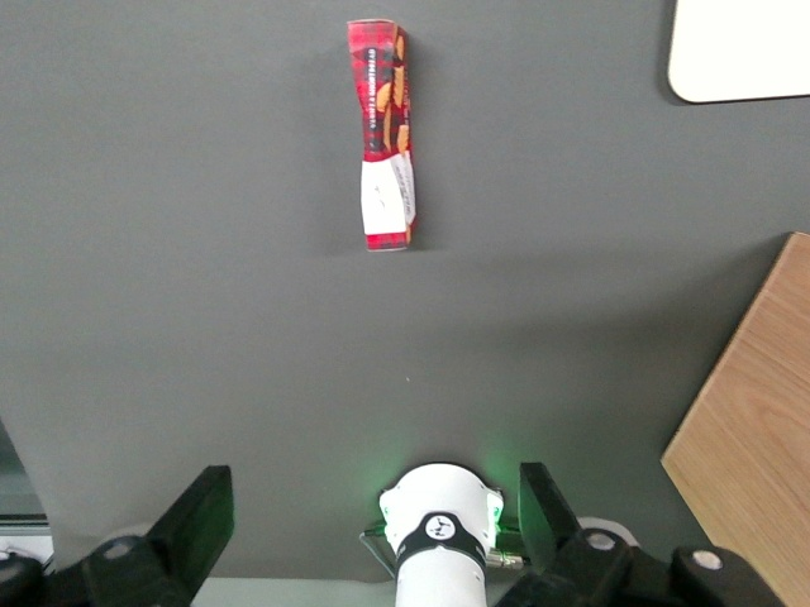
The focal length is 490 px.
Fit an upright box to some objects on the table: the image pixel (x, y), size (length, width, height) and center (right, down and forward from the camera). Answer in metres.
red snack box: [377, 48], [0.212, 0.053, 0.098], [-0.019, -0.173, 0.520] m

